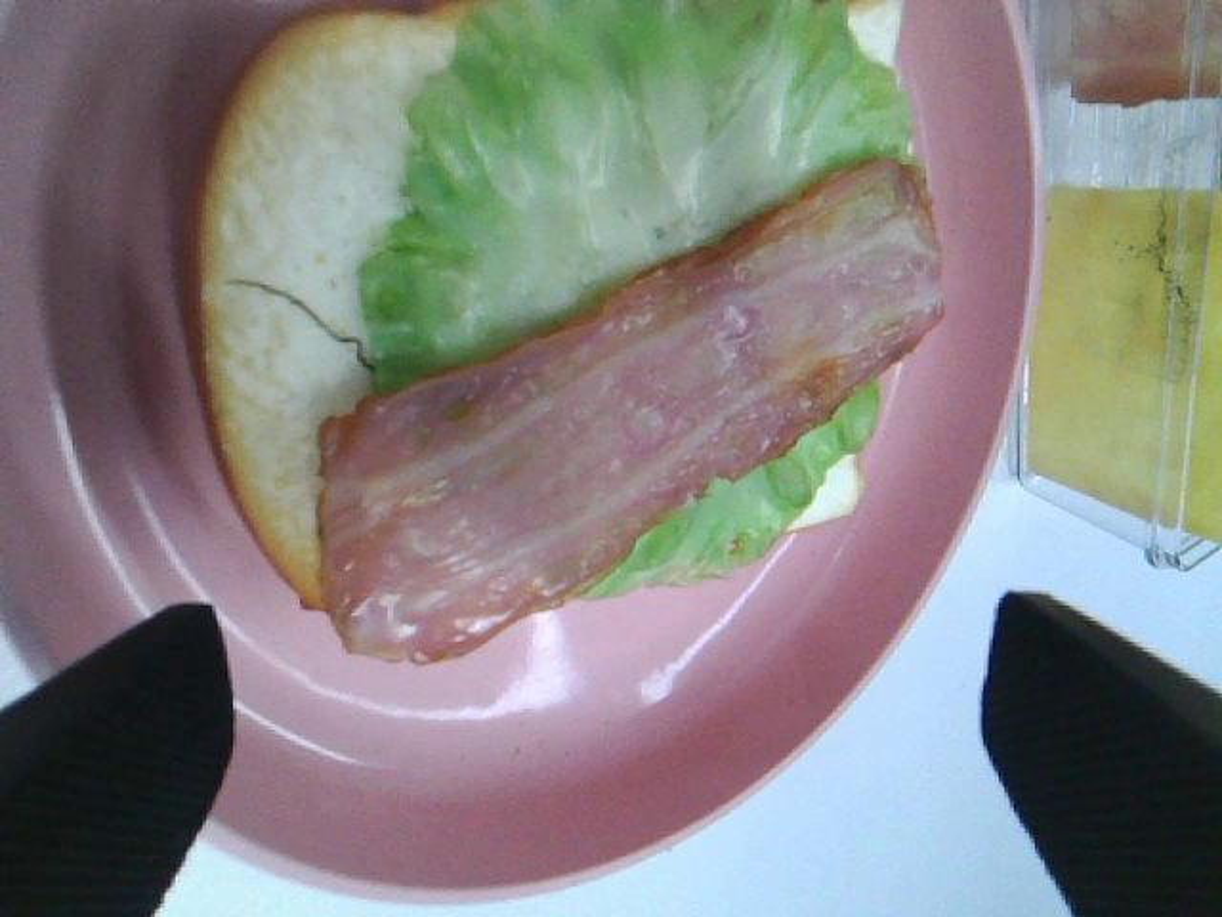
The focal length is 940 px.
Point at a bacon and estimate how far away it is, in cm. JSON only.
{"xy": [489, 488], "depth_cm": 14.9}
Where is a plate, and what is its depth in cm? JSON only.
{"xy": [537, 763], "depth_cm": 20.0}
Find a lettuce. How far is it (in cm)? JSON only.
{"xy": [596, 138], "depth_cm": 15.0}
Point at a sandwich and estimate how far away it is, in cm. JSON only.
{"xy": [455, 190], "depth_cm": 14.1}
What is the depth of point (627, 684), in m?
0.213
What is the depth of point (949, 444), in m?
0.229
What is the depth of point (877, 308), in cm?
18.0
